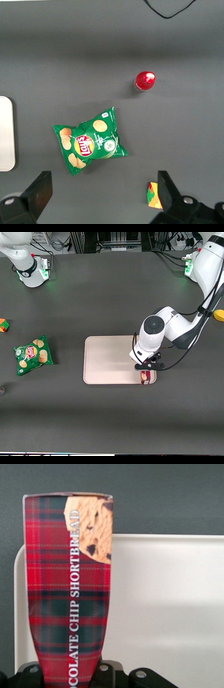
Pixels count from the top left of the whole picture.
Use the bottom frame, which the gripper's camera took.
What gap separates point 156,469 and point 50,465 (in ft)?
0.366

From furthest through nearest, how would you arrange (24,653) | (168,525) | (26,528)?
1. (168,525)
2. (24,653)
3. (26,528)

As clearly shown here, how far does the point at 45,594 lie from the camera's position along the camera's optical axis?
104 mm

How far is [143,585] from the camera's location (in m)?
0.237

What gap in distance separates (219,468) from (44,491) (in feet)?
0.608

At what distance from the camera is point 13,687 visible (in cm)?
10.1

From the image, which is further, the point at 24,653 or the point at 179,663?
the point at 179,663

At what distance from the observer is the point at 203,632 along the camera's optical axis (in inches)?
9.70

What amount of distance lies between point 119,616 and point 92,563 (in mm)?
140

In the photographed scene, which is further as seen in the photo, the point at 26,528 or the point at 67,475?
the point at 67,475

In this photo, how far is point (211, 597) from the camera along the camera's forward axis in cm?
24.7

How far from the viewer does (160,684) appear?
0.335ft

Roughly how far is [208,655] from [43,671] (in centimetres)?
20.0

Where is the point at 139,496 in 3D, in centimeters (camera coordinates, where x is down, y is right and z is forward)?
(-8.3, 2.8, 23.6)

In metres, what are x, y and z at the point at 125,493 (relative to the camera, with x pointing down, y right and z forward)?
(-0.086, 0.014, 0.235)

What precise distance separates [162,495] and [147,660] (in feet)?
0.574

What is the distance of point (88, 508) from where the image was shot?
0.332 feet

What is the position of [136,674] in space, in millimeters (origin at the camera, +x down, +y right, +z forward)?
(48, 12, 110)

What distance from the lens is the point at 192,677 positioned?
0.246 meters

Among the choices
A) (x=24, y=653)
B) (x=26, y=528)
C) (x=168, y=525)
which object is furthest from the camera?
(x=168, y=525)

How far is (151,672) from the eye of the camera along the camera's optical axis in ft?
0.364

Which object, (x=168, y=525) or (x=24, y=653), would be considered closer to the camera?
(x=24, y=653)

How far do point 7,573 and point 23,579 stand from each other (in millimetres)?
22
